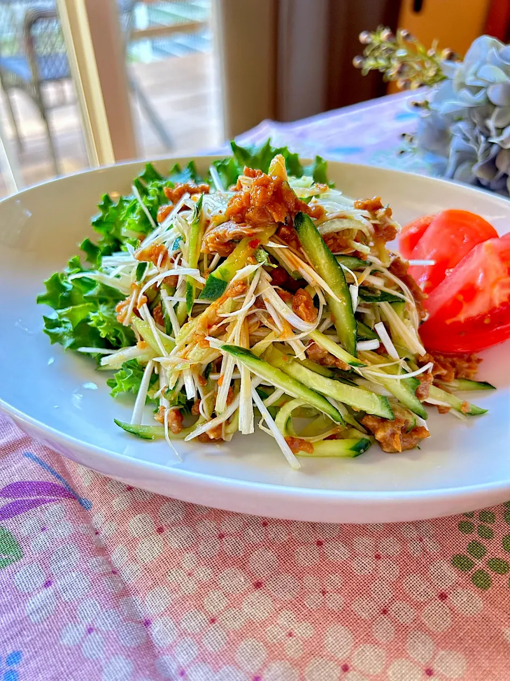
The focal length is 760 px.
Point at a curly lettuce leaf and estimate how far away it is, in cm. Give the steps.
Pixel: (125, 230)
Opposite edges: (45, 325), (268, 140)
Apparent size = sqrt((268 - 45)**2 + (325 - 140)**2) = 290 px
Real size ~ 11.4 cm
Distance from the camera = focal length * real size / apparent size = 760 * 11.4 / 290 = 29.9 cm
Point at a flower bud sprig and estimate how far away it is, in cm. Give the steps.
Pixel: (401, 58)
Opposite edges: (360, 42), (442, 69)
Apparent size = sqrt((442 - 360)**2 + (69 - 42)**2) = 86 px
Real size ~ 4.3 cm
Distance from the camera = focal length * real size / apparent size = 760 * 4.3 / 86 = 38.0 cm
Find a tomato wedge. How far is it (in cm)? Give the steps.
Pixel: (447, 245)
Opposite edges: (414, 277), (478, 215)
Apparent size = sqrt((478 - 414)**2 + (277 - 215)**2) = 89 px
Real size ~ 3.5 cm
Distance from the camera = focal length * real size / apparent size = 760 * 3.5 / 89 = 29.9 cm
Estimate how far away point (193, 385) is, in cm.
25.5
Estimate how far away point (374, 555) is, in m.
0.225
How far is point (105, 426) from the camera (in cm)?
24.8
